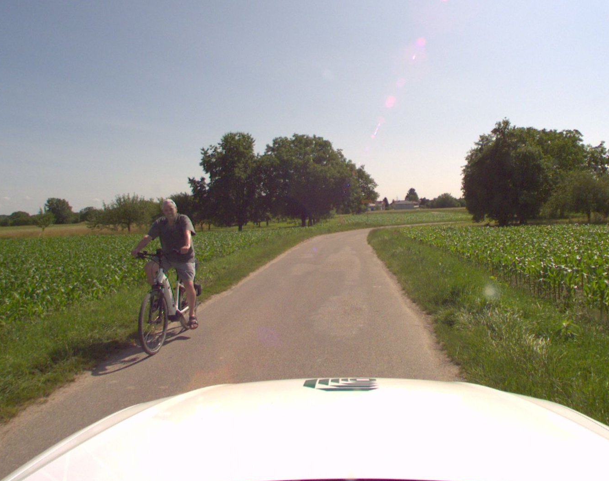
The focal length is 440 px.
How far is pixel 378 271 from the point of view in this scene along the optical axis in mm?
11153

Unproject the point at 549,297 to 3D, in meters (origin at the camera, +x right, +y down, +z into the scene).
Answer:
(3.92, 0.90, 6.95)

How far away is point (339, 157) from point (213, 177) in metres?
16.9

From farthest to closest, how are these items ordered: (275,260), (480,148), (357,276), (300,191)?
(300,191), (480,148), (275,260), (357,276)

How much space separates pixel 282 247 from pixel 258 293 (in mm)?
11210

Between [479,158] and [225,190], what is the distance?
117 ft

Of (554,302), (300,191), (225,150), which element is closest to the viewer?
(554,302)

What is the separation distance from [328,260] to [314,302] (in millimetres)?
6442

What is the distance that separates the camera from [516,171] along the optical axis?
132 ft

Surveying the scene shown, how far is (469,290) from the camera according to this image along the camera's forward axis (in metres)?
6.48

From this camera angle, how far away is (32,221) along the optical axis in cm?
6394

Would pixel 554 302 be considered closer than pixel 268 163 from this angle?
Yes

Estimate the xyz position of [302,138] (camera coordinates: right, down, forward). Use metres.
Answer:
(-0.28, -13.96, 60.61)

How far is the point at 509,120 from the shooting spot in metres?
40.0

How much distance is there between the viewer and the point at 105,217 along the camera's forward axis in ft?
195

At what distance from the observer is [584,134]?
185ft

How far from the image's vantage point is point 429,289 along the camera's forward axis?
7.29m

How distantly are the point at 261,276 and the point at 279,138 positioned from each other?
51.8 m

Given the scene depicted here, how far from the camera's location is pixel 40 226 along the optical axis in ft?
211

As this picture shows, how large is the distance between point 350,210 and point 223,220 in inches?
770

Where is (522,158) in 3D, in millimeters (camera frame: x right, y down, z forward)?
(20869, -7698, 40900)

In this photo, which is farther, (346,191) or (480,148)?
(346,191)
